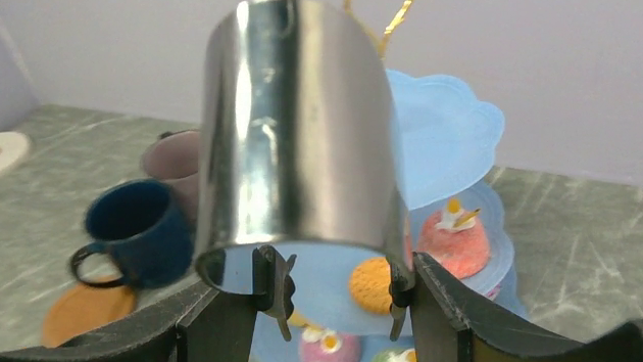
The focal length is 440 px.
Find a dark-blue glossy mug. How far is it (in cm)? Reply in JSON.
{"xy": [151, 266], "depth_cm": 45.0}
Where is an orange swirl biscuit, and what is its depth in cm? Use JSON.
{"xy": [364, 289], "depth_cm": 32.2}
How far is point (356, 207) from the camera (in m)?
0.095
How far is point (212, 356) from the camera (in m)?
0.102
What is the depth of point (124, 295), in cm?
46.5
